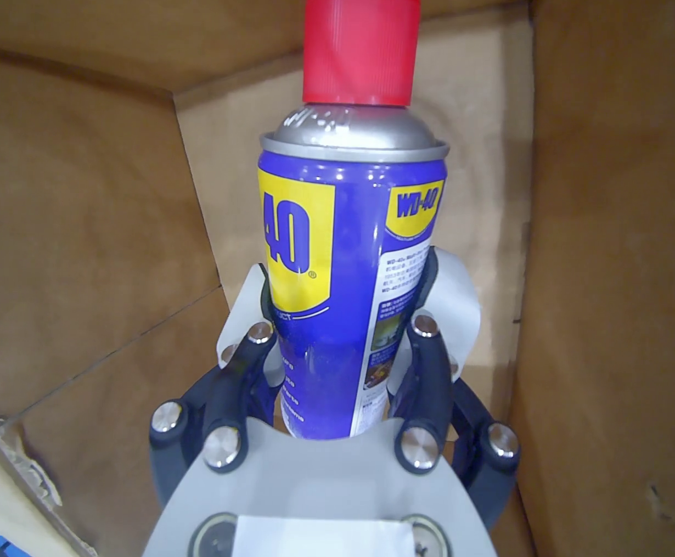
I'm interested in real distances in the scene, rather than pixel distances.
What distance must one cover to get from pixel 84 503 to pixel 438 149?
210 millimetres

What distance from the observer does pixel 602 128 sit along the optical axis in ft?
0.265

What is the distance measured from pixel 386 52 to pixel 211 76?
0.145m

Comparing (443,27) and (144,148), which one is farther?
(144,148)

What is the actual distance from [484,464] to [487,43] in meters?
0.177

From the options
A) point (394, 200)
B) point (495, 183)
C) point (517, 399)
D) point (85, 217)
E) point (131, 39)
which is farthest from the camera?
point (517, 399)

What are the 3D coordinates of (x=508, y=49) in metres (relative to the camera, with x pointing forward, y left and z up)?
(0.118, -0.086, 0.114)

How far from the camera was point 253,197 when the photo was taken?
0.179m

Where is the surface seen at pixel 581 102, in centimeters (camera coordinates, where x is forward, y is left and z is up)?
(8.9, -9.2, 6.5)

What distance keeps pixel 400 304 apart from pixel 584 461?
0.109 m

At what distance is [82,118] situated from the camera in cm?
11.5

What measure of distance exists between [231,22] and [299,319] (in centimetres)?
13.0

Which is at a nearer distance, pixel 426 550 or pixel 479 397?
pixel 426 550

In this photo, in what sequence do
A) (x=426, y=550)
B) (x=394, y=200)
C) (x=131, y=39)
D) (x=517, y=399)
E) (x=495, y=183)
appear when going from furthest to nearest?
(x=517, y=399) > (x=495, y=183) > (x=131, y=39) > (x=394, y=200) > (x=426, y=550)

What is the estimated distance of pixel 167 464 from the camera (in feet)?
0.206

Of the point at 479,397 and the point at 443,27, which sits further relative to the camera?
the point at 479,397

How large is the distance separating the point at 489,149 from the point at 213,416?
0.171 m

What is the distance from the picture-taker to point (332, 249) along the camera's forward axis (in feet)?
0.237

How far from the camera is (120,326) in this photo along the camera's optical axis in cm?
13.6

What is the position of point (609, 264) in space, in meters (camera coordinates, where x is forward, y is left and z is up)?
(0.087, -0.095, 0.005)

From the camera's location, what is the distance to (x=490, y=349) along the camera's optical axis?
7.18 inches

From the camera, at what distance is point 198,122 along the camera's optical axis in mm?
168

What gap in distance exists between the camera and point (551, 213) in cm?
12.2
